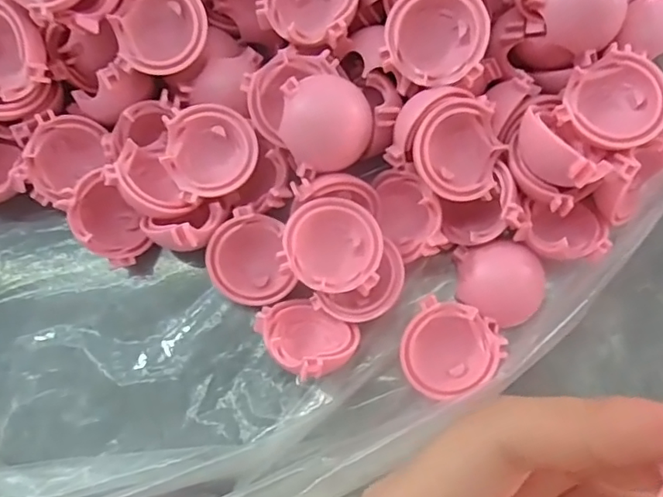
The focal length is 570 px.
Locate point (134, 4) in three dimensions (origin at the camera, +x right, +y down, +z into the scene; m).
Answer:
(-0.062, -0.077, 0.179)

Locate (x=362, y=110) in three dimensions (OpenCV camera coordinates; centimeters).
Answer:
(1.0, -4.3, 17.5)

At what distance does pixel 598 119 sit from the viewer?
177 mm

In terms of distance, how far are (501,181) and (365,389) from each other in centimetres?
8.0

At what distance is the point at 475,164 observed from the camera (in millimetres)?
179

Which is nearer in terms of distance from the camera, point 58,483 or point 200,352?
point 58,483

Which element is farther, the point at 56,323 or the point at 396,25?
the point at 56,323

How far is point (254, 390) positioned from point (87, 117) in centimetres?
10.6

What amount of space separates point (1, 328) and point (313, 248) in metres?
0.112

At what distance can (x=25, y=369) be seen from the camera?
189 millimetres

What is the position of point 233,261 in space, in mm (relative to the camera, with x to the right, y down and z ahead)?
(-32, 4, 185)

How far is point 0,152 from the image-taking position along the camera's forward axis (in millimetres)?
201

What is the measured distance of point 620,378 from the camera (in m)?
0.186

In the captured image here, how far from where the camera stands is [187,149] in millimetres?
183

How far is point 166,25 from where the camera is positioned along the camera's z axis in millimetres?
185

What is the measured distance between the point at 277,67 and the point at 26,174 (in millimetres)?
90

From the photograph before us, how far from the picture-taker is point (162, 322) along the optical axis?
0.192 m

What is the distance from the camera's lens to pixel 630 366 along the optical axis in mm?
187

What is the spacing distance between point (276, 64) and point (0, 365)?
13.5cm
